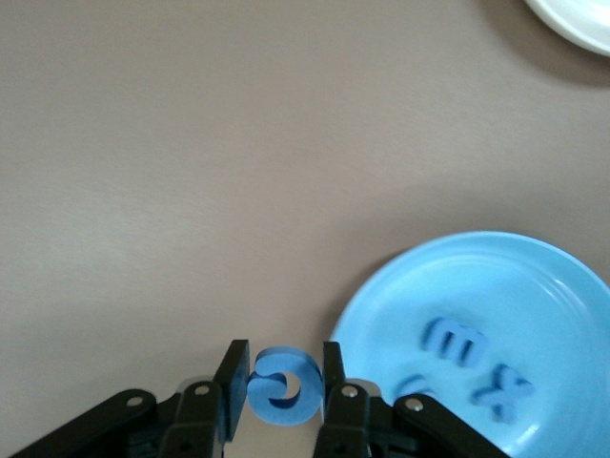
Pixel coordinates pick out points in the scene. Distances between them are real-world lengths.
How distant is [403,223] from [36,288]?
0.250m

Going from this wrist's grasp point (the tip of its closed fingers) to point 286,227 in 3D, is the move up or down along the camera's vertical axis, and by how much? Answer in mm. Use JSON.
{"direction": "up", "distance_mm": 66}

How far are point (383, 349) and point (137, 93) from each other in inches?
9.21

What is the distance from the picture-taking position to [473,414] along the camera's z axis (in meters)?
0.245

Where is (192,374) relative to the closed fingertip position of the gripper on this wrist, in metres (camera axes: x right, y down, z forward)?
(-0.068, 0.033, 0.084)

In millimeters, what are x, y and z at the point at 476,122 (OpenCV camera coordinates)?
(112, -74, 245)

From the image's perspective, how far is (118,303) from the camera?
247 mm

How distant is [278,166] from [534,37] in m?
0.190

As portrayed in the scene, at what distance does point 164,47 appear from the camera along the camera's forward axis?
0.242 meters

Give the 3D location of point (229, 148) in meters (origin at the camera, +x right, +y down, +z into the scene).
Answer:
(-0.052, -0.056, 0.244)

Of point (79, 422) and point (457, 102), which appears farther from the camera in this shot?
point (457, 102)

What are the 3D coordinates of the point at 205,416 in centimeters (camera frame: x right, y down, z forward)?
(-2.8, 5.0, 10.0)

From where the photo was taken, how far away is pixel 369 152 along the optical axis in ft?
0.803

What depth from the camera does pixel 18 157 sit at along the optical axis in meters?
0.244

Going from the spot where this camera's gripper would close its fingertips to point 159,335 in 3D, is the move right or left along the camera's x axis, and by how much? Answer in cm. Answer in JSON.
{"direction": "left", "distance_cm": 8.9}

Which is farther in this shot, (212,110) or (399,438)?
(212,110)

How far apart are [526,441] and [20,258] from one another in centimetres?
36.2

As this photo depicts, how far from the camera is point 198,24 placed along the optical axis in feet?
0.793

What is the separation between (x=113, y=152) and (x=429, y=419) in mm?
240

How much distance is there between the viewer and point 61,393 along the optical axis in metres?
0.248

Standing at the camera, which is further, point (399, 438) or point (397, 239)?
point (397, 239)

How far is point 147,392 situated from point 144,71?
0.211 metres

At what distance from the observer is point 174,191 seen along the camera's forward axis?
24.5 cm

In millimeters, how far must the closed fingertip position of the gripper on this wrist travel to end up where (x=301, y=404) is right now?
17

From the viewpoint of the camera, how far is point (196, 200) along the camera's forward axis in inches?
9.64
